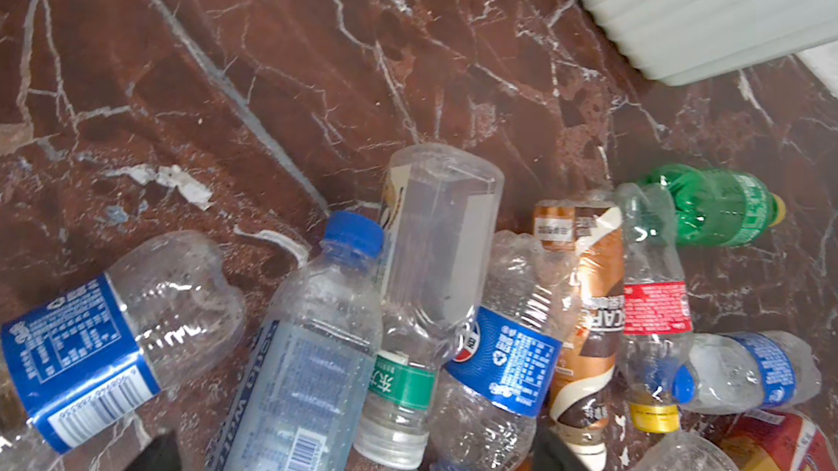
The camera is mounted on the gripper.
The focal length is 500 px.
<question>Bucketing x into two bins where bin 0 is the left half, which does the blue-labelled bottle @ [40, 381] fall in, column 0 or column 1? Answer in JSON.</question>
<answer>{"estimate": "column 0"}</answer>
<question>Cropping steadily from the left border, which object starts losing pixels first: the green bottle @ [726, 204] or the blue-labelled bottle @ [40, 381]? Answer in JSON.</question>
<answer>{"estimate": "the blue-labelled bottle"}</answer>
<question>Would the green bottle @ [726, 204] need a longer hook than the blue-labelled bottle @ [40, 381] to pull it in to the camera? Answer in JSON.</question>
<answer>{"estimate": "yes"}</answer>
